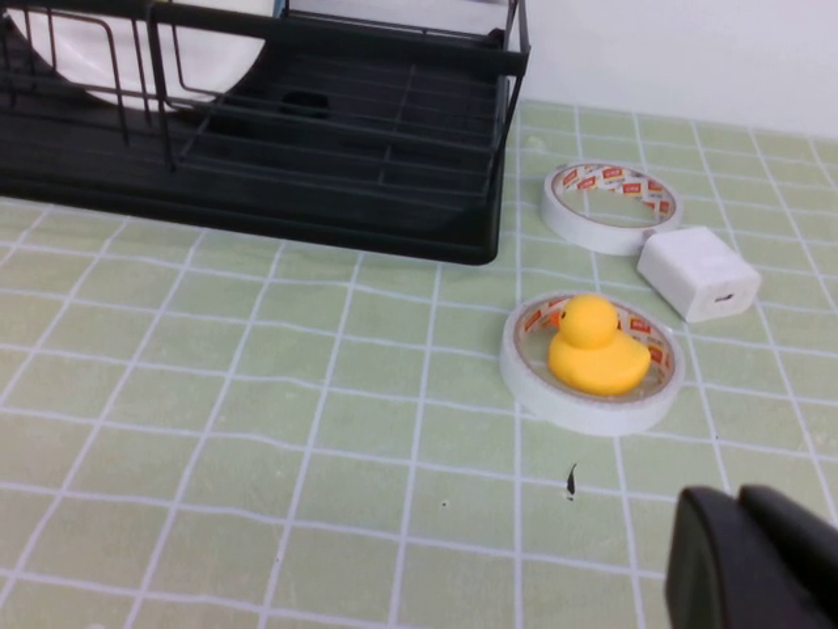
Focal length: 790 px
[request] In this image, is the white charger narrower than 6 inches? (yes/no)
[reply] yes
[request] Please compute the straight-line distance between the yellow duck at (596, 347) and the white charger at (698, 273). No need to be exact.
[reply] 4 inches
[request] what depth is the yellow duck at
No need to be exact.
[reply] 16 inches
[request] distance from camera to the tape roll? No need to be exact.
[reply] 22 inches
